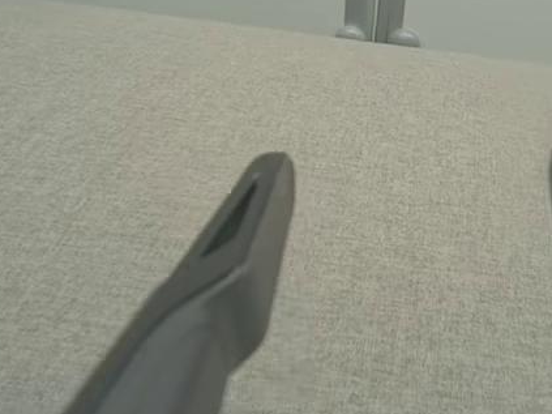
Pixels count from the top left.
- Okay, the spot at pixel <127, 30> versus the spot at pixel <41, 367>: which one's closer to the camera?
(A) the spot at pixel <41, 367>
(B) the spot at pixel <127, 30>
- A
- how far away is the spot at pixel <105, 82> from the spot at pixel <406, 144>
(A) 17.3 cm
(B) 9.2 cm
- A
- Now find how far the spot at pixel <127, 30> is from the spot at pixel <41, 367>.
(A) 16.1 cm
(B) 27.6 cm
- B
- how far is it the spot at pixel <474, 50> to the spot at pixel <42, 374>
(A) 145.4 cm
(B) 66.8 cm
- B
- Can you tell if the spot at pixel <474, 50> is more than 50 cm away from the camera?
(A) No
(B) Yes
- B
- Which is farther out, the spot at pixel <42, 374> or the spot at pixel <105, 82>?
(A) the spot at pixel <42, 374>
(B) the spot at pixel <105, 82>
- B
- How much distance separates the camera from the spot at pixel <406, 144>?
(A) 15.6 cm
(B) 33.2 cm
- B
- How far into the scene is the spot at pixel <99, 152>, counting from the camera?
(A) 32.1 cm
(B) 60.6 cm
- A
